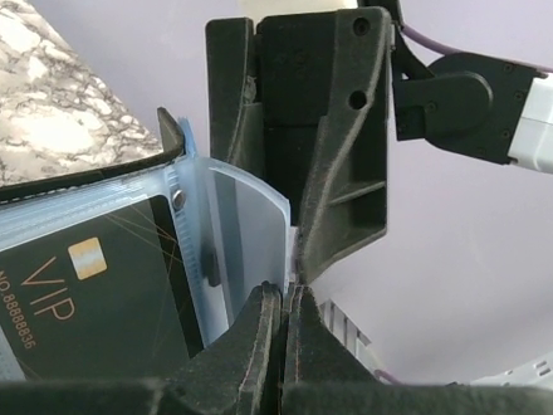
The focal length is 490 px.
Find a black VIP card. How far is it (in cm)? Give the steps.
Pixel: (91, 298)
Edges: (8, 339), (185, 276)
Apparent size = sqrt((185 - 8)**2 + (339 - 276)**2) = 188 px
Real size ~ 5.8 cm
Depth = focal length * real size / apparent size = 490 * 5.8 / 188 = 15.1 cm
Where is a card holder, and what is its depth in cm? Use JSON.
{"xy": [112, 272], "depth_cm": 15.6}
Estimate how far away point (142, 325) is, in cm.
16.7
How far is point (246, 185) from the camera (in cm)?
16.8
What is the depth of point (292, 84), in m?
0.222
